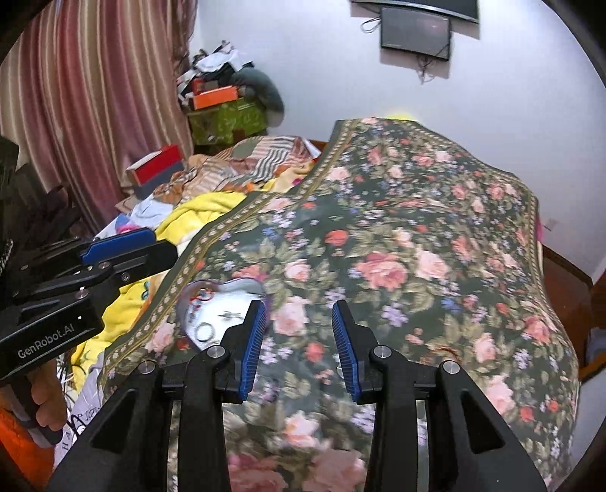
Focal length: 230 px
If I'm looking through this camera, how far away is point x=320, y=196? Approximately 51.0 cm.
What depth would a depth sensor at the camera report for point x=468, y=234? The depth is 37.7 cm.
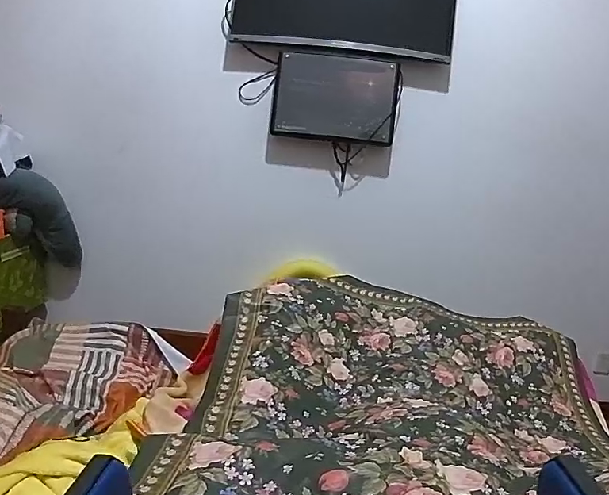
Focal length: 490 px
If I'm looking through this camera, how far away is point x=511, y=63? Approximately 154.3 cm.
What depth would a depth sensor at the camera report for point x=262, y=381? The depth is 70.8 cm.
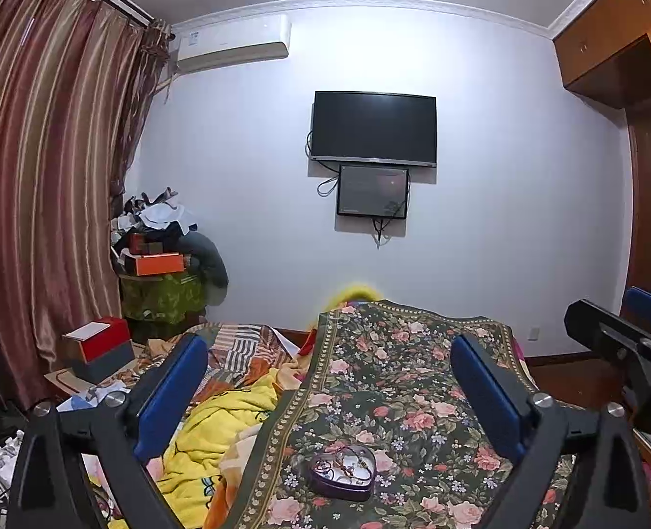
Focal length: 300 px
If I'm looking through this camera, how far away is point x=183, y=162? Approximately 184.0 cm.
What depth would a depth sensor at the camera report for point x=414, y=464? The depth is 40.5 cm.
